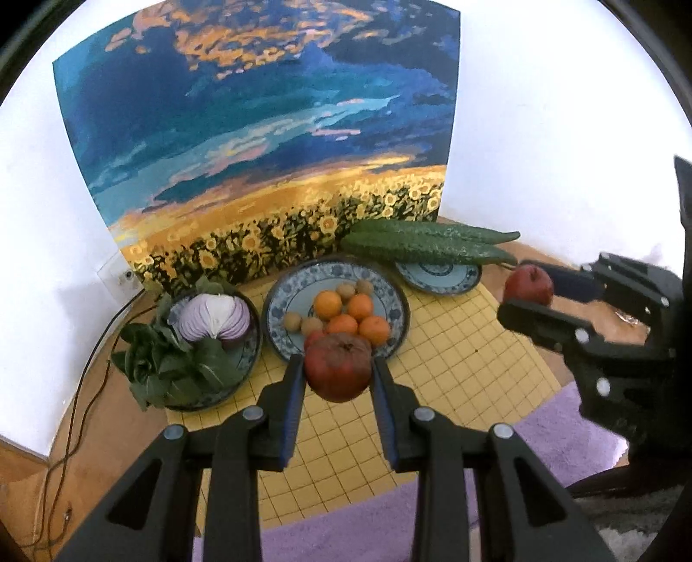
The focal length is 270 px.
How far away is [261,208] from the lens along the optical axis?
0.301 m

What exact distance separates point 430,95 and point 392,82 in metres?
0.067

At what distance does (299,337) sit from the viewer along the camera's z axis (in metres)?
0.301

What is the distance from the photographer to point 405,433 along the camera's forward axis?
2.81 inches

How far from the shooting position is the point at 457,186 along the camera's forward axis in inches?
15.84

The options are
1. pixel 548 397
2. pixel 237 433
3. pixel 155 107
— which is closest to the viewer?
pixel 237 433

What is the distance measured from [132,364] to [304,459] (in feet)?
0.643

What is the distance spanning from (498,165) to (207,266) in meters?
0.474

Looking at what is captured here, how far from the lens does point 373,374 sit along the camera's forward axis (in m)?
0.107

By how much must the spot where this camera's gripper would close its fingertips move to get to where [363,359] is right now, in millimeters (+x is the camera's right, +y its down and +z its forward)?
(12, -8, -24)

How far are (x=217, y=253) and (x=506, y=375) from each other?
1.299 feet

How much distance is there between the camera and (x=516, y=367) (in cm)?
26.9

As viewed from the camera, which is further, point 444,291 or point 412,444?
point 444,291

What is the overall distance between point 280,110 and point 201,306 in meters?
0.233

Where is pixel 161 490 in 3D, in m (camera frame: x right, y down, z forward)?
(-0.042, 0.048, 0.041)

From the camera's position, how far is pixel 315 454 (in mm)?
227

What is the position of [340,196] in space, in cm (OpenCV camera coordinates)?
(0.8, -13.2, 33.7)

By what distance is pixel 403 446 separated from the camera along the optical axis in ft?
0.223

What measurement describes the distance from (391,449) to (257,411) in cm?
4.4

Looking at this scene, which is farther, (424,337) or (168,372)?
(424,337)

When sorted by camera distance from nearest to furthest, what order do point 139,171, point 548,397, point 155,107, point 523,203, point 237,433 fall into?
1. point 237,433
2. point 155,107
3. point 139,171
4. point 548,397
5. point 523,203

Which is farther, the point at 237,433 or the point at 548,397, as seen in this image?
the point at 548,397

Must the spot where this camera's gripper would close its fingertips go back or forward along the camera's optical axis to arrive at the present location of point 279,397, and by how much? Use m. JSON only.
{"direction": "back", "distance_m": 0.042}

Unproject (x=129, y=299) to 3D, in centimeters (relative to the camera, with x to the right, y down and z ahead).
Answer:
(-32.6, 0.7, 32.8)

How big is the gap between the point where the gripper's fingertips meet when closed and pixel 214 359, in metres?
0.166

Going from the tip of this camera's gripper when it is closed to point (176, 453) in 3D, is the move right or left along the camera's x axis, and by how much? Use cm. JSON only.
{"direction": "left", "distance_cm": 4.5}

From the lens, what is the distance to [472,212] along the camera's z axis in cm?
42.7
